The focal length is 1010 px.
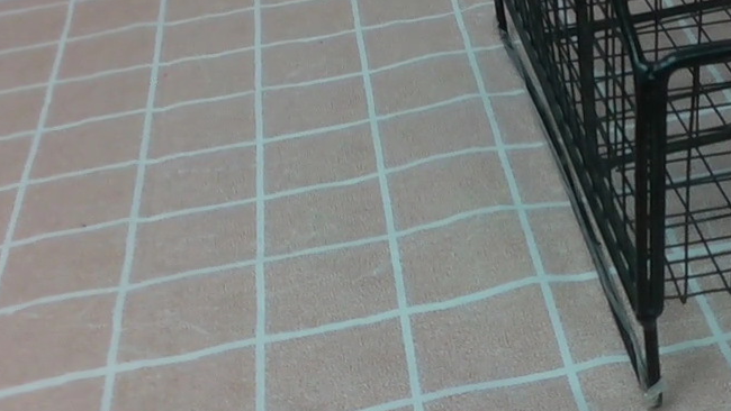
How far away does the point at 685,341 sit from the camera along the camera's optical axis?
1.078 ft

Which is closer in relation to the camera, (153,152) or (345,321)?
(345,321)

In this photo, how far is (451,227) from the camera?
0.399 metres

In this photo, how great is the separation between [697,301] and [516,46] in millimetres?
187

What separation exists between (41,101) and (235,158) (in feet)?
0.403

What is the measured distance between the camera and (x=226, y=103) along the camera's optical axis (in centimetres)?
49.9

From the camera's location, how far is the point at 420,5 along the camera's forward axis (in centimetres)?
54.0

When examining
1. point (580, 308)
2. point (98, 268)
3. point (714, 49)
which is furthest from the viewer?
point (98, 268)

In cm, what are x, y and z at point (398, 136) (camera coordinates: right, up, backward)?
(1.5, 3.1, -45.3)

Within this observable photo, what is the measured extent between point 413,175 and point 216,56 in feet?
0.502

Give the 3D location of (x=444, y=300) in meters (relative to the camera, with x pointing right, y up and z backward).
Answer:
(0.029, -0.035, -0.369)

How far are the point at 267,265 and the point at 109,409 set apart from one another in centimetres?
8.0

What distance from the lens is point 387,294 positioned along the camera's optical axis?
1.236ft

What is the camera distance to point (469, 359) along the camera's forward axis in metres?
0.343

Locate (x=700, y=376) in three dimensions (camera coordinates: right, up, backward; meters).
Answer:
(0.108, -0.055, -0.316)

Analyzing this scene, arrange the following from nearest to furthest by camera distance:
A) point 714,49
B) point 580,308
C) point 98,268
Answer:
point 714,49, point 580,308, point 98,268

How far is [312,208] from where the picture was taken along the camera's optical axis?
425 millimetres

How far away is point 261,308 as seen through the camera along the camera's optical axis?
15.14 inches

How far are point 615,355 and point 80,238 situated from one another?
0.749ft

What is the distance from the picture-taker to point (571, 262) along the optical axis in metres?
0.370

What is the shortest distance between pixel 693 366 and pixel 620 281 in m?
0.043

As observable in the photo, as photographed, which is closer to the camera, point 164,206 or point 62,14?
point 164,206

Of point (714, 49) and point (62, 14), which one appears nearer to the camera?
point (714, 49)
